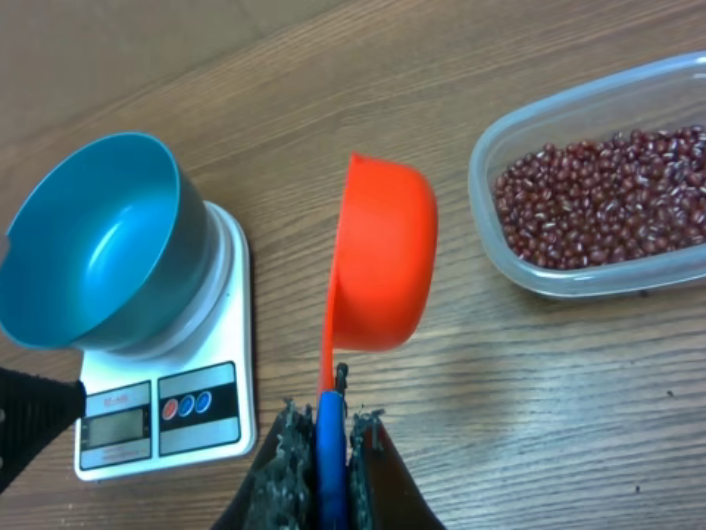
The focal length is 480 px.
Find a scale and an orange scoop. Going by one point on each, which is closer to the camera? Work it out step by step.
Scale: at (169, 417), depth ~ 34.1 cm
Orange scoop: at (386, 236), depth ~ 12.2 cm
Compare the depths: 12.2 < 34.1
Closer: orange scoop
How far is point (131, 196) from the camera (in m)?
0.403
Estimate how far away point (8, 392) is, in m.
0.207
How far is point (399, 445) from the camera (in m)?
0.295
